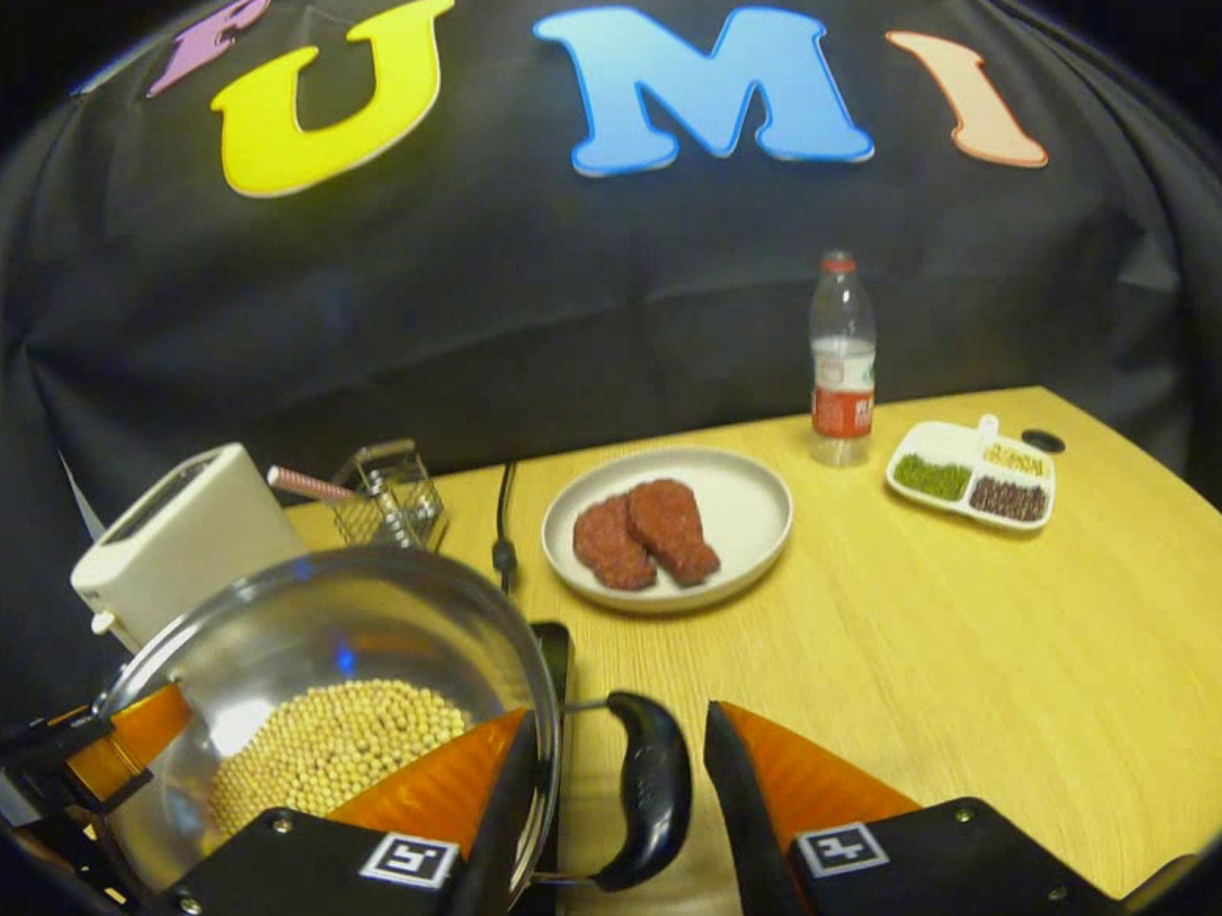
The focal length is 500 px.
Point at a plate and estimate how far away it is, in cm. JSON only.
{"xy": [739, 491], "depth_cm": 43.1}
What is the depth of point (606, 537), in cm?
38.6
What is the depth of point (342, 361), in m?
0.499
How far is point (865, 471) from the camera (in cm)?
43.2
